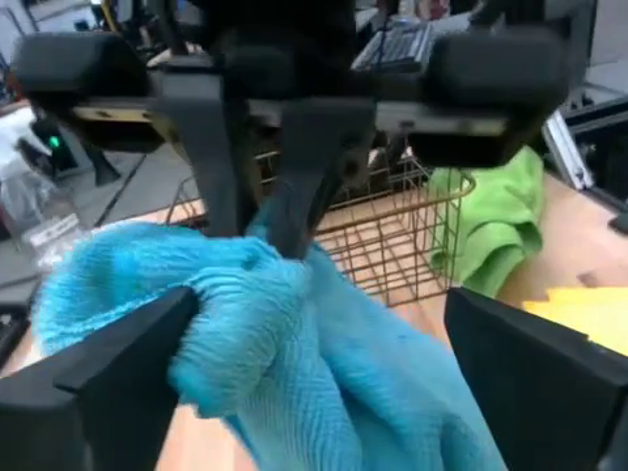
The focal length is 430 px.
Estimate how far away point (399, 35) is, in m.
1.094
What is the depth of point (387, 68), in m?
0.897
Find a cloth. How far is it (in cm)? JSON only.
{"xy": [287, 364], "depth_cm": 11.0}
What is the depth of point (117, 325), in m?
0.082
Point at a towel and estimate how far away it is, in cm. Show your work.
Position in the image: (496, 220)
Endpoints: (468, 195), (536, 253)
Size in pixels = √((536 - 468)² + (253 - 195)²) = 89 px
Physical size ≈ 9.0 cm
Depth = focal length · physical size / size in pixels = 430 · 9.0 / 89 = 43.5 cm
